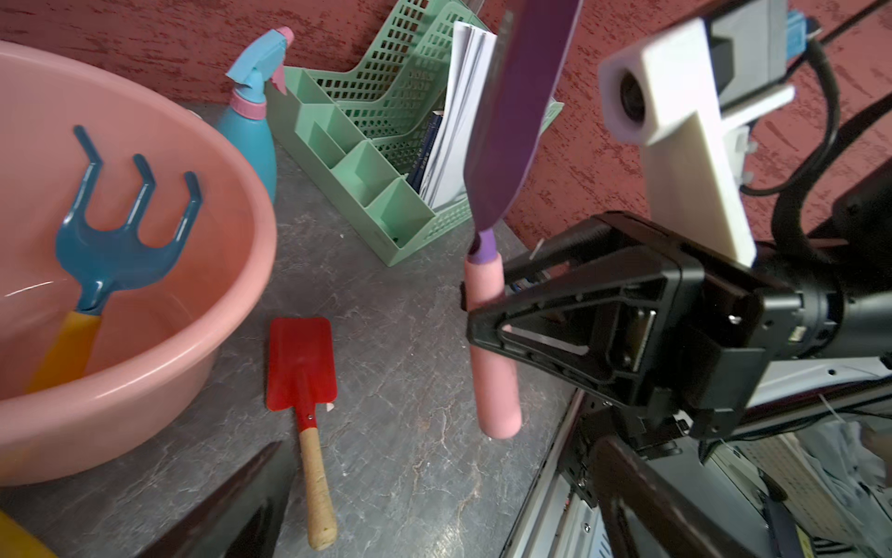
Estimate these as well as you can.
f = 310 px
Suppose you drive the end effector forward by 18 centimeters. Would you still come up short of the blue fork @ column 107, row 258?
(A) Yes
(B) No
B
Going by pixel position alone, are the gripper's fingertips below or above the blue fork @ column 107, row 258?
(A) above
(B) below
B
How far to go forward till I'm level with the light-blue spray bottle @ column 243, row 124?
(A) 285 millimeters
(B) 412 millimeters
A
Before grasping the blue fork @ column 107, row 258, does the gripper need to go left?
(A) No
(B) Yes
B
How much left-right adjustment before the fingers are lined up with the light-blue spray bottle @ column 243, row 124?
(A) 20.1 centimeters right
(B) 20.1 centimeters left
B
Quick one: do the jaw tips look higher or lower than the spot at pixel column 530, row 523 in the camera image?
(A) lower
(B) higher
B
